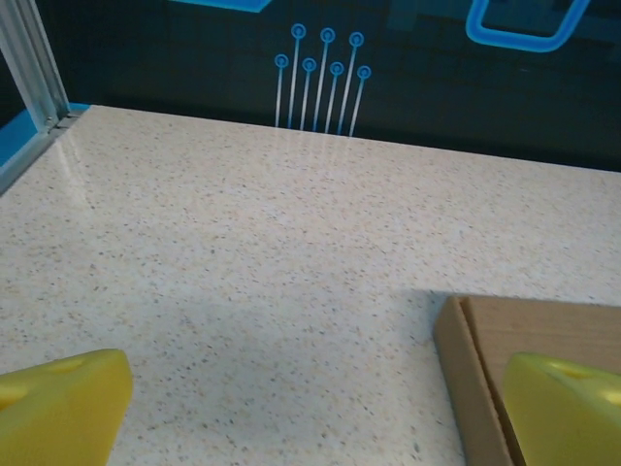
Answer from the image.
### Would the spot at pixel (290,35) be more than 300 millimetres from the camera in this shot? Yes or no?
Yes

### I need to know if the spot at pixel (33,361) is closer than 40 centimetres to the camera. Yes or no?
Yes

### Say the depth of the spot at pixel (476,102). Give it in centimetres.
Maybe 52.6 centimetres.

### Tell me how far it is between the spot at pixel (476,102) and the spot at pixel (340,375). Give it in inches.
~17.0 inches

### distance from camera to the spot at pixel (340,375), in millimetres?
The camera is 287 millimetres from the spot at pixel (340,375).

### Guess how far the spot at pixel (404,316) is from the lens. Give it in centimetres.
It's about 33.3 centimetres away.

